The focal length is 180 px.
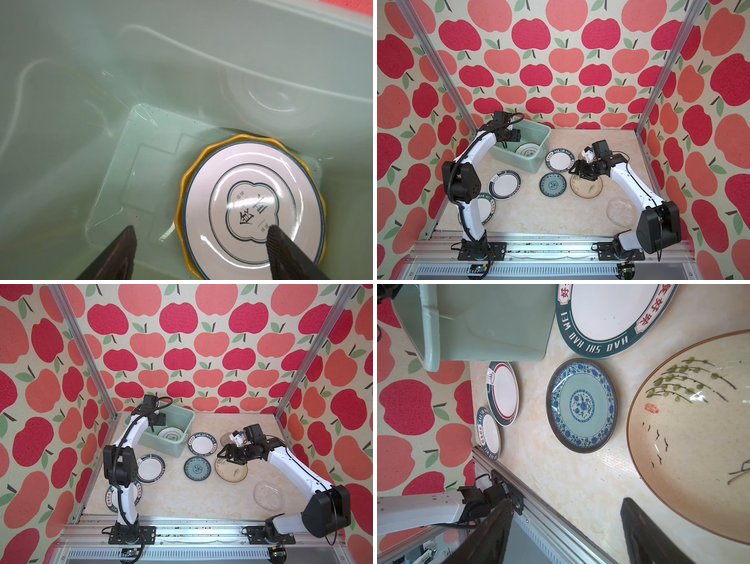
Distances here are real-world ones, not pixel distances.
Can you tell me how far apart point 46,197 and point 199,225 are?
166mm

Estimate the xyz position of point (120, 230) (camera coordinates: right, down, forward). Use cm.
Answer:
(-8.9, 11.6, 25.7)

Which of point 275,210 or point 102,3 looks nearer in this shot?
point 102,3

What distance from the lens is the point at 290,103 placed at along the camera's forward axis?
0.516 feet

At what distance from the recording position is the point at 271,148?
0.232 meters

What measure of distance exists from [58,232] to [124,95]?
168mm

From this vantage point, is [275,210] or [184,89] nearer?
[184,89]

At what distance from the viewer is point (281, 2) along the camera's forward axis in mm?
90

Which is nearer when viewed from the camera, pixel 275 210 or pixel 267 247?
pixel 267 247

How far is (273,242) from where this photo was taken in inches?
3.33

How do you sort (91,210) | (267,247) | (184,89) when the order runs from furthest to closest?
(91,210), (184,89), (267,247)

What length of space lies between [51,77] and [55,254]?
0.549 ft

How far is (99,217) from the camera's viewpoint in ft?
0.857

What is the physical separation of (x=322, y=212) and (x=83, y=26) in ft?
1.034

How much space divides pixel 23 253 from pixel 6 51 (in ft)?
0.523

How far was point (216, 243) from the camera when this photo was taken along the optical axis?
0.228 metres

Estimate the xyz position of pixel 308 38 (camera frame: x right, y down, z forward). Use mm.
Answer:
(75, -57, 98)

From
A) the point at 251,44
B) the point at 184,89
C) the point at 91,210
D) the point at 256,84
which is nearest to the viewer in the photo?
the point at 251,44

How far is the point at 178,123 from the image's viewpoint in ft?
0.915

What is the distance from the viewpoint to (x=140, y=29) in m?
0.140

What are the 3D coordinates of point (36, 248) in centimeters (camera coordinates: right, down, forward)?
(-14.1, 9.6, 18.6)

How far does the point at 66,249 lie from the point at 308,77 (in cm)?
29.1

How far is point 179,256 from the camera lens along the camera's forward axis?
0.805ft
